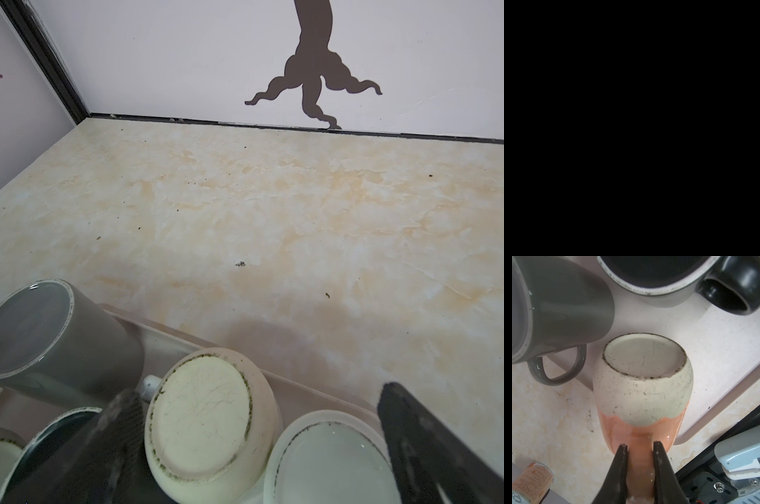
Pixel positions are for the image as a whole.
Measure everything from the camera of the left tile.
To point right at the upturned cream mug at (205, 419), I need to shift 1.3 in to the left and 3.4 in down.
